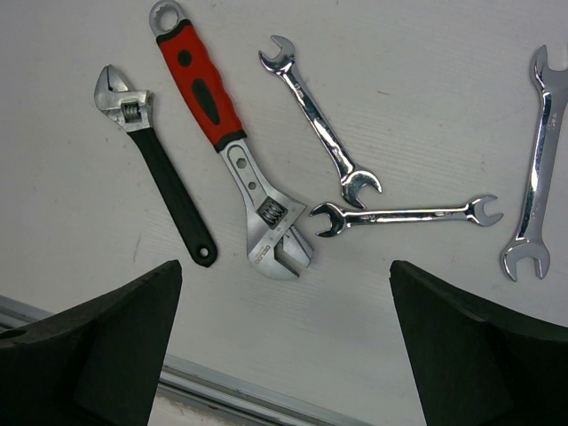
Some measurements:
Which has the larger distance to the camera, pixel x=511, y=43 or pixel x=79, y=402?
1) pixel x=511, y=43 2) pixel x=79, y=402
1)
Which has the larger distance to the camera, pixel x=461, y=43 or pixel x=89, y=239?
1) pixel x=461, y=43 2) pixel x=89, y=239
2)
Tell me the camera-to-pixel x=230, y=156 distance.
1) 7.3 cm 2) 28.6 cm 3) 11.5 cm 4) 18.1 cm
2)
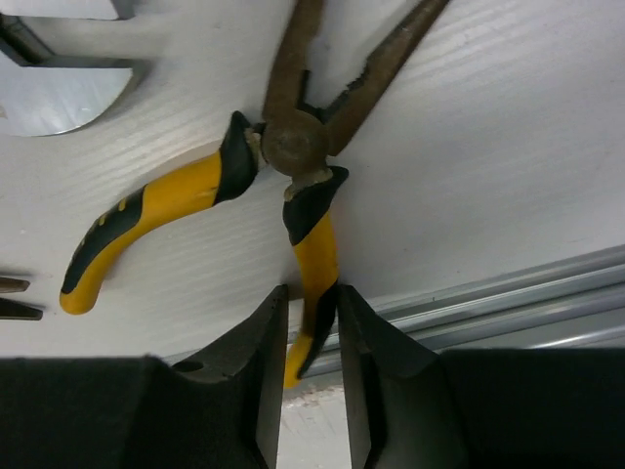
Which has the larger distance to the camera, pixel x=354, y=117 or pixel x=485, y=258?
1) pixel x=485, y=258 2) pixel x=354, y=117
1)
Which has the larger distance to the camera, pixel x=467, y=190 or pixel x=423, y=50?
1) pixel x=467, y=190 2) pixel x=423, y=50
1)
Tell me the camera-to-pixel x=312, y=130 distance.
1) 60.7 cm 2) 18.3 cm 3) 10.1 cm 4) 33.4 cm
3)
